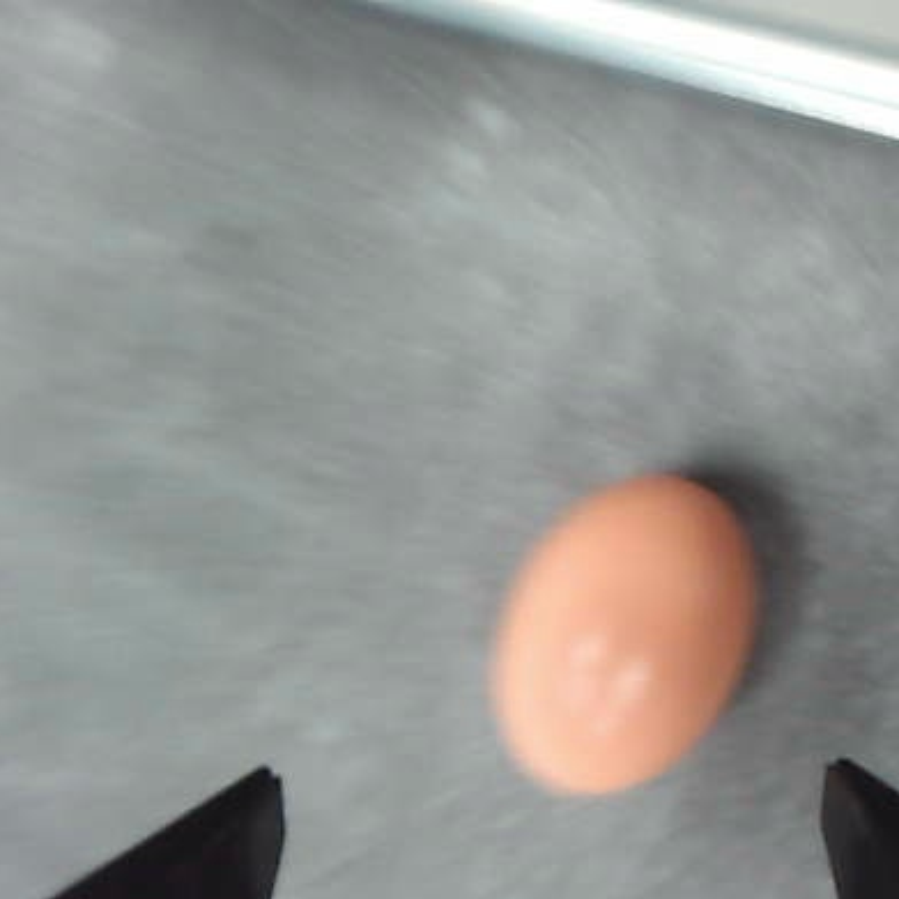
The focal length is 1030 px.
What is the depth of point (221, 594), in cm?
23.7
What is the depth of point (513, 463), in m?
0.224
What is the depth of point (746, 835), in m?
0.197
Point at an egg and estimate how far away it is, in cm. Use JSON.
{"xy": [621, 642], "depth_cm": 17.3}
